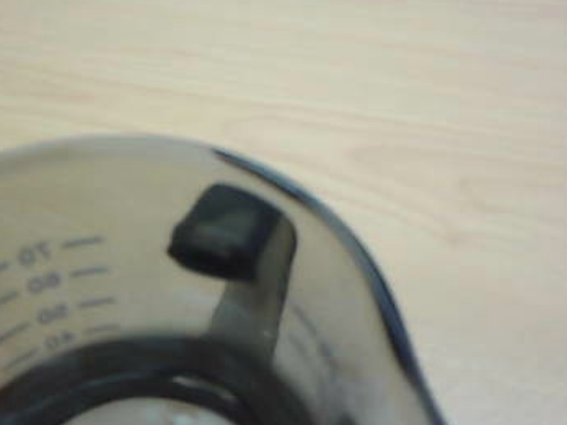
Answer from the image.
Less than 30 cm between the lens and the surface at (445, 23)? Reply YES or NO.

NO

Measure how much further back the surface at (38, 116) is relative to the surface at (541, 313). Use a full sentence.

The camera's distance to the surface at (38, 116) is greater than its distance to the surface at (541, 313) by 11.0 cm.

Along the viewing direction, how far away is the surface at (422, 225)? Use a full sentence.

By my estimate, the surface at (422, 225) is 31.3 cm from the camera.

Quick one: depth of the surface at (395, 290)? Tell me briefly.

The depth of the surface at (395, 290) is 28.8 cm.

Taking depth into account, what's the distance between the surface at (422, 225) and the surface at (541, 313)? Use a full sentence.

The direct distance between the surface at (422, 225) and the surface at (541, 313) works out to 5.8 cm.

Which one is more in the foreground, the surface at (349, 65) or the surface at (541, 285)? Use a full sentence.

Of the surface at (349, 65) and the surface at (541, 285), the shallower in depth is the surface at (541, 285).

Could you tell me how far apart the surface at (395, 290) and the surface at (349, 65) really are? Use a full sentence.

The real-world distance between the surface at (395, 290) and the surface at (349, 65) is approximately 16.0 cm.

